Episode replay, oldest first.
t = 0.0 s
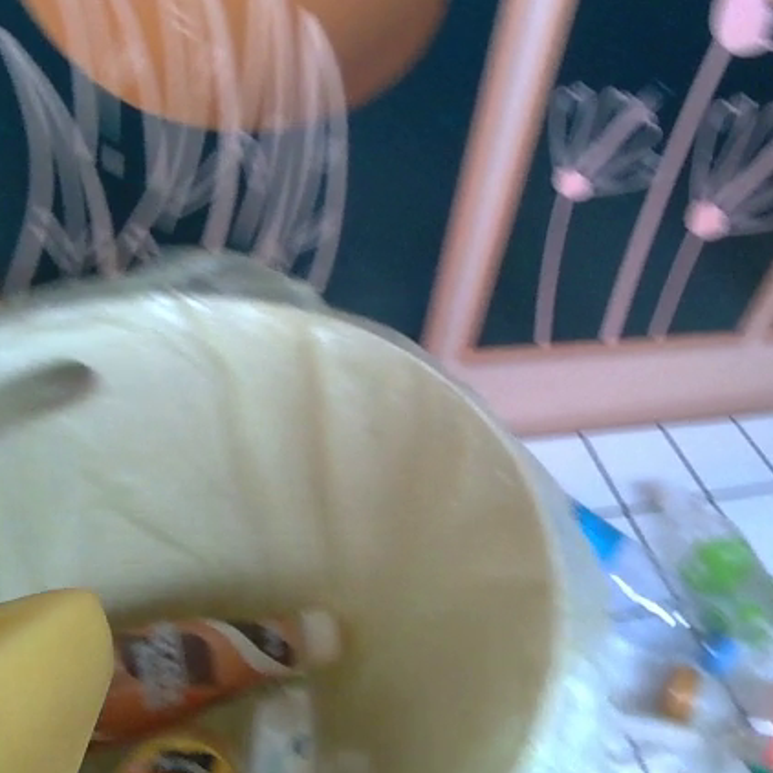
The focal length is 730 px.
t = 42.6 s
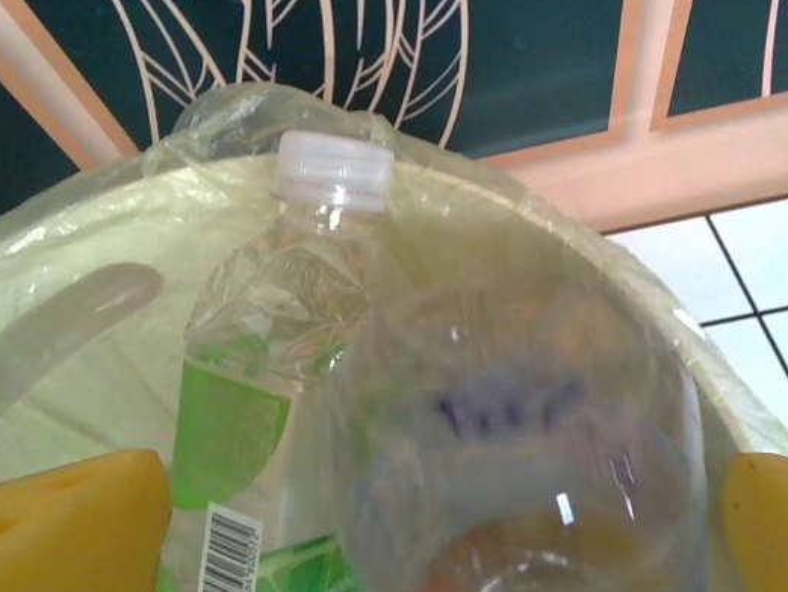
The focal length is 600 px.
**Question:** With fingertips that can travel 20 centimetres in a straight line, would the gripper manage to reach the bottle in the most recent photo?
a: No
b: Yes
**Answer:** b: Yes

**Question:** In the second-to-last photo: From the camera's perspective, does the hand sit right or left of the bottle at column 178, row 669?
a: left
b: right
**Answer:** b: right

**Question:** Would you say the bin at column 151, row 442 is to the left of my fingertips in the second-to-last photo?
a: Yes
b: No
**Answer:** a: Yes

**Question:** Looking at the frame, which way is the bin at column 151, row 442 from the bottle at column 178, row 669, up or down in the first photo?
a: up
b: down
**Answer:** a: up

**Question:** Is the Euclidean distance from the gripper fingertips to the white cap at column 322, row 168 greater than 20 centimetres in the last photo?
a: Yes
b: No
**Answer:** b: No

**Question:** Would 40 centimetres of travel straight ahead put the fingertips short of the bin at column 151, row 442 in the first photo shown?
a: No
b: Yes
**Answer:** a: No

